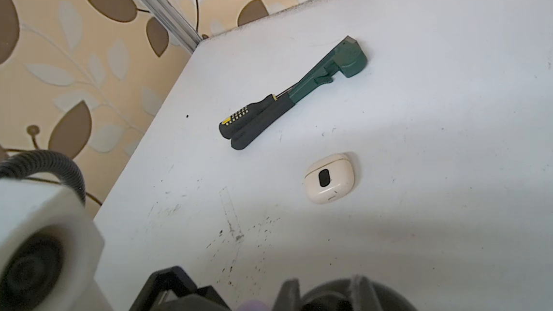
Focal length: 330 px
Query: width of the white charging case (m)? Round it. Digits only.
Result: 0.05
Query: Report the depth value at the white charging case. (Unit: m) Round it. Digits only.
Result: 0.33
